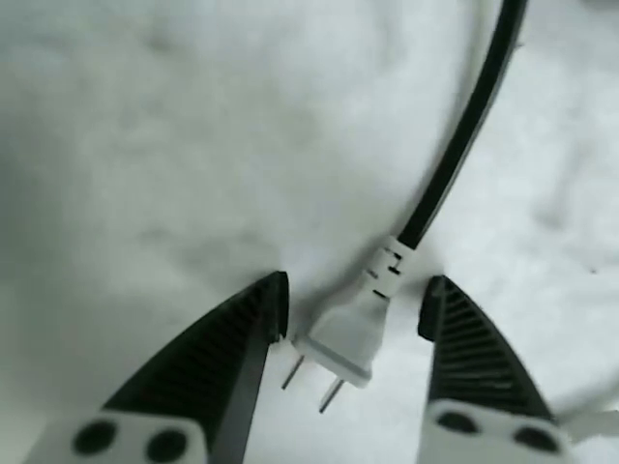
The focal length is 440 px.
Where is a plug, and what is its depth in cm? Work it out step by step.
Position in the image: (342, 337)
Edges: (323, 302), (381, 341)
Span in pixels = √((381 − 323)² + (341 − 302)²) = 70 px
Real span ≈ 1.9 cm
Distance = focal length × real span ÷ span in pixels = 440 × 1.9 ÷ 70 = 11.9 cm
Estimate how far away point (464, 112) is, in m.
0.103
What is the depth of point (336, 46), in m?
0.099
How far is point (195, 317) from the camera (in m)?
0.132
